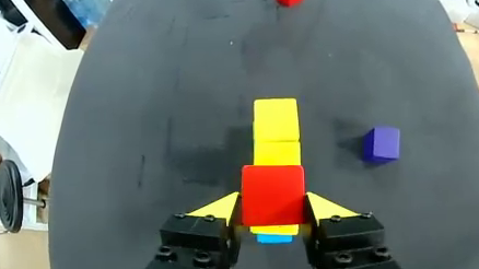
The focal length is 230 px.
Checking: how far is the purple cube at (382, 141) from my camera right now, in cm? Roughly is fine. The purple cube at (382, 141) sits about 21 centimetres away.
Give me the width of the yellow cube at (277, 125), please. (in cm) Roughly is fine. About 3 centimetres across.
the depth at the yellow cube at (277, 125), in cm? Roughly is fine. Its depth is about 15 centimetres.
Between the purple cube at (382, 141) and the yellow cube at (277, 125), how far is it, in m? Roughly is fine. I get 0.12 metres.
